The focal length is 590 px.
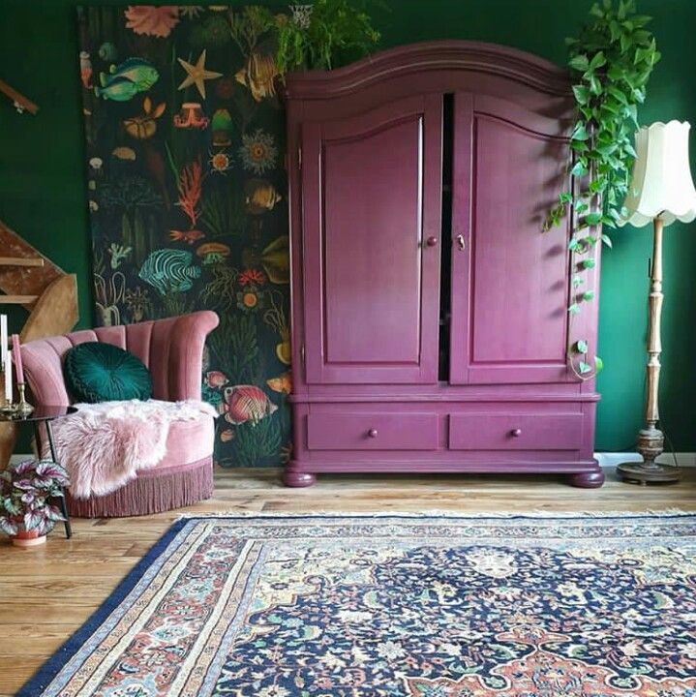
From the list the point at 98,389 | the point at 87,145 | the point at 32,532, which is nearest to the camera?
the point at 32,532

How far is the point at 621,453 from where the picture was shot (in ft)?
10.0

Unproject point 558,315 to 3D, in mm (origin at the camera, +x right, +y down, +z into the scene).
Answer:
(934, -148, 2623)

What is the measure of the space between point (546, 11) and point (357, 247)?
5.13ft

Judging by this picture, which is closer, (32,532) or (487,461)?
(32,532)

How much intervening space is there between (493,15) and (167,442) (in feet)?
8.33

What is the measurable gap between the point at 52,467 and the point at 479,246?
191cm

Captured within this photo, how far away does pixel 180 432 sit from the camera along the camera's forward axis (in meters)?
2.36

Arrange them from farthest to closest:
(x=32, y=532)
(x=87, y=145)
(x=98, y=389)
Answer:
(x=87, y=145) → (x=98, y=389) → (x=32, y=532)

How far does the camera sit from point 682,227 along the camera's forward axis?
2.97m

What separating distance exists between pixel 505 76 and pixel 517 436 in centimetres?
156

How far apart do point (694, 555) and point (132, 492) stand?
2.03 meters

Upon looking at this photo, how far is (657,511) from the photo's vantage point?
2.34m

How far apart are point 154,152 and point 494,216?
1.72m

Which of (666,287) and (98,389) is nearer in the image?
(98,389)

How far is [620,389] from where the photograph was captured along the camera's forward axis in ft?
10.0

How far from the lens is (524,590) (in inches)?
67.8

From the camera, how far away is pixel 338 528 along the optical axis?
2.19 metres

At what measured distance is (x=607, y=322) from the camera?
3.02 m

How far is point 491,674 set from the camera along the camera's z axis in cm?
134

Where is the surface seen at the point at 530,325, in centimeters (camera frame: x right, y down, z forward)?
(82, -10, 263)

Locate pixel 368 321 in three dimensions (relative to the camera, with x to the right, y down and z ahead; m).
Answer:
(0.09, -0.12, 2.64)
